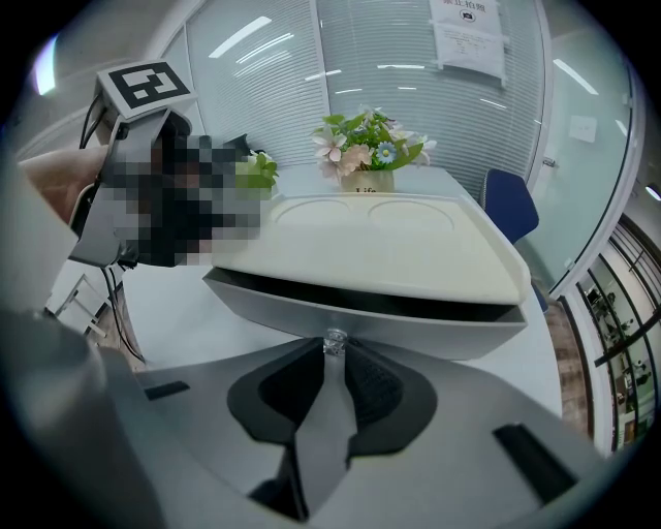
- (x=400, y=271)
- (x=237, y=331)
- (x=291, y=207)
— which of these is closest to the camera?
(x=400, y=271)

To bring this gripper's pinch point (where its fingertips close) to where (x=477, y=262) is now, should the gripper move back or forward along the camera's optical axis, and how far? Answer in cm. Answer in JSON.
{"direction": "back", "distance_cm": 2.3}

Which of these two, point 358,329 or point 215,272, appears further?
point 215,272

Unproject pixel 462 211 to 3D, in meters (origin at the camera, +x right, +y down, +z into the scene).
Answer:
(0.136, -0.055, 0.134)

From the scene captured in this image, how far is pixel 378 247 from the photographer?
0.354ft

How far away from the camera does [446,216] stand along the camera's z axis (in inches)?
5.12

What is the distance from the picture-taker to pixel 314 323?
0.11 m

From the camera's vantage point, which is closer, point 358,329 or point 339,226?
point 358,329

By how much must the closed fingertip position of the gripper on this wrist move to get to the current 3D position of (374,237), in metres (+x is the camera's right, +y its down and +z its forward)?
(0.038, -0.073, 0.011)

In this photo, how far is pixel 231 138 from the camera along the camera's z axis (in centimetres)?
83.4

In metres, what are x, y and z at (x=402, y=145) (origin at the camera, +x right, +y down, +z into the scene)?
(0.110, -0.190, 0.205)

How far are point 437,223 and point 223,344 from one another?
242 millimetres

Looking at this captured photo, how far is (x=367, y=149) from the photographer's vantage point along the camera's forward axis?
0.773 feet

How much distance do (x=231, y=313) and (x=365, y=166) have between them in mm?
317

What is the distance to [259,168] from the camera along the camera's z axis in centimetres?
24.6

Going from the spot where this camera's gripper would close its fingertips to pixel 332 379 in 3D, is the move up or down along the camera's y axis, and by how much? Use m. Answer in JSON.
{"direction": "down", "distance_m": 0.049}

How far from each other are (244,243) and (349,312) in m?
0.11

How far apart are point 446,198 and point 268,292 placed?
0.21 metres

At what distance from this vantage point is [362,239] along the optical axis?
0.12 m

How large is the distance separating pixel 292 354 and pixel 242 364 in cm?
2.7

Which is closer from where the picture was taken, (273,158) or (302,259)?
(302,259)

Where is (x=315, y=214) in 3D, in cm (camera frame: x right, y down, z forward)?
(-2.0, -5.1, 16.0)

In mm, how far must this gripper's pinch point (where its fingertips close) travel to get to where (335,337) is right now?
9

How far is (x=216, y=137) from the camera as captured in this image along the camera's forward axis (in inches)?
33.51

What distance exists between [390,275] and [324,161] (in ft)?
0.88

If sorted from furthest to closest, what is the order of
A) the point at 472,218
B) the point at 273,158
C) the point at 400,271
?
the point at 273,158 > the point at 472,218 > the point at 400,271

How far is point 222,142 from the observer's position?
86.6 centimetres
